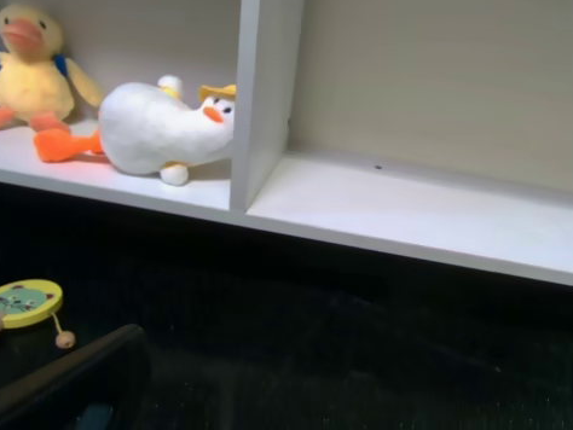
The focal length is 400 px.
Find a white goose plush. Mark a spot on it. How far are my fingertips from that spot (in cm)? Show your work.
Where the fingertips would meet: at (338, 337), depth: about 9.9 cm
White goose plush: at (161, 138), depth: about 31.4 cm
Forward = object depth - fingertip depth = 31.4 - 9.9 = 21.5 cm
Right of the fingertips: about -14.0 cm
Down from the fingertips: about -9.3 cm
Straight-line distance = sqrt(forward^2 + right^2 + down^2) = sqrt(21.5^2 + (-14.0)^2 + (-9.3)^2) = 27.3 cm
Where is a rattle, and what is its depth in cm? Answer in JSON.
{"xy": [23, 302], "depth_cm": 29.3}
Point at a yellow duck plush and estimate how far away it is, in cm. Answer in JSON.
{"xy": [34, 73], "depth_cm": 37.7}
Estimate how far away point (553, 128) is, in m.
0.470
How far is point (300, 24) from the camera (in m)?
0.418
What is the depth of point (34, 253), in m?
0.364
